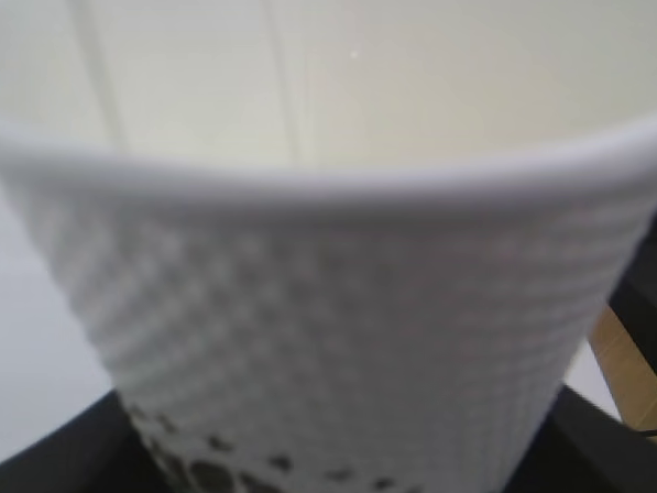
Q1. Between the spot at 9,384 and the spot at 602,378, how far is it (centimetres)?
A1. 31.8 cm

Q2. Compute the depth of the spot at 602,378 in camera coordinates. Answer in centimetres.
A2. 29.6 cm

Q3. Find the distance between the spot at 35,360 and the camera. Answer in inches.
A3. 12.0 in

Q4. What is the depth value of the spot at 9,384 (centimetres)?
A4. 29.3 cm

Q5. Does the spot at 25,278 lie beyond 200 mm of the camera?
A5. yes

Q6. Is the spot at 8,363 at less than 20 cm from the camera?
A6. no

